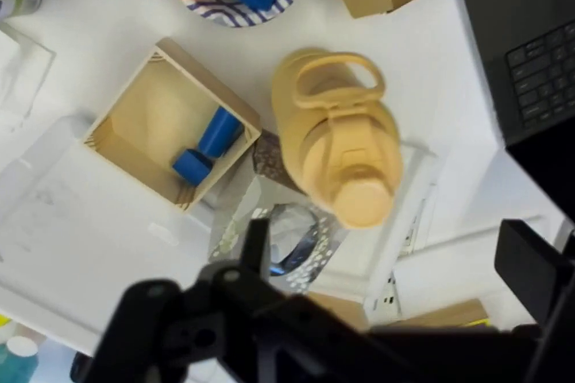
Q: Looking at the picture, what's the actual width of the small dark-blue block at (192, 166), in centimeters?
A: 3.9 cm
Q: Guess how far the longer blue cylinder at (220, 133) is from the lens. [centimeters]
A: 47.6 cm
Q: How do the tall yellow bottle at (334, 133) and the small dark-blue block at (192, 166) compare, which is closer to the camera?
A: The tall yellow bottle
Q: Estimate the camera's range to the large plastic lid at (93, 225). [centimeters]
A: 53.8 cm
